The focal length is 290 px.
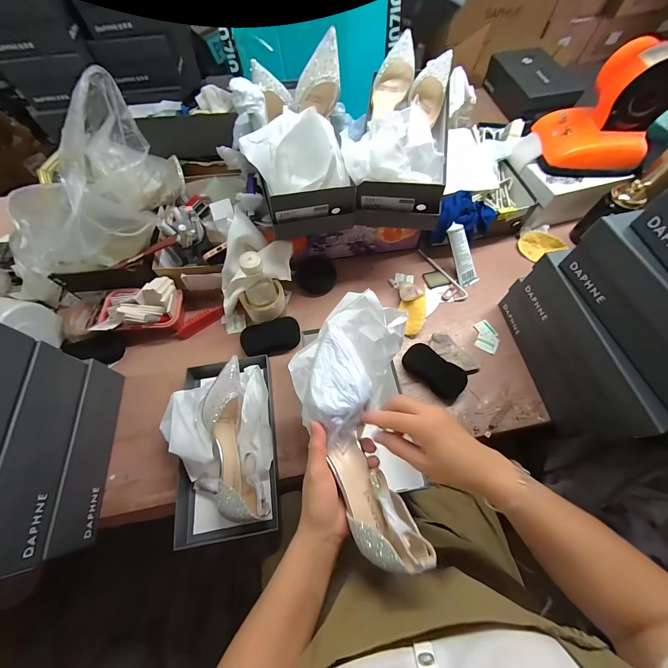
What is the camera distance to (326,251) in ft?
2.296

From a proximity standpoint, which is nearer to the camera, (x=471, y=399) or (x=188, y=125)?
(x=471, y=399)

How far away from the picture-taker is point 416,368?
1.924 feet

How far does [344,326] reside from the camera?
462 millimetres

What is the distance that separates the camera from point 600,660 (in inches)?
7.79

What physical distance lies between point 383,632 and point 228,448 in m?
0.345

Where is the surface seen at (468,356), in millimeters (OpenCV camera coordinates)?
(276, 47, 593)

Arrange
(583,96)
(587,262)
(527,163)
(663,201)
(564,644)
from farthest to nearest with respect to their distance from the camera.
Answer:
1. (583,96)
2. (527,163)
3. (587,262)
4. (663,201)
5. (564,644)

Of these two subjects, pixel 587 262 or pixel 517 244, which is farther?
pixel 517 244

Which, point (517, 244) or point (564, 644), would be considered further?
point (517, 244)

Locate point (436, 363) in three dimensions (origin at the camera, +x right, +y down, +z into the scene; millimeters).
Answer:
(202, 59, 572)

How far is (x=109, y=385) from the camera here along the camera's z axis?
22.28 inches

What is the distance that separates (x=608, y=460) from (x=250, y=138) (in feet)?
3.037

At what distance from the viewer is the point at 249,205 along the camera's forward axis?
0.601 meters

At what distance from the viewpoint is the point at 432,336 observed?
62.1 centimetres

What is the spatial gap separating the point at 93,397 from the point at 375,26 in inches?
35.33

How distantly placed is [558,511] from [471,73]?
2.431 m

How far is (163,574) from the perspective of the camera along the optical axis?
3.245 ft

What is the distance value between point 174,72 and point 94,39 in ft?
0.542

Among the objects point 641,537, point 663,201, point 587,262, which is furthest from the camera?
point 641,537

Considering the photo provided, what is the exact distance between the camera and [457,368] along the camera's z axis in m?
0.563

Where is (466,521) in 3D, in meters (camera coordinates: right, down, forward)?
(0.209, 0.296, 0.457)

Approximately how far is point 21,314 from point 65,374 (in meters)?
0.201
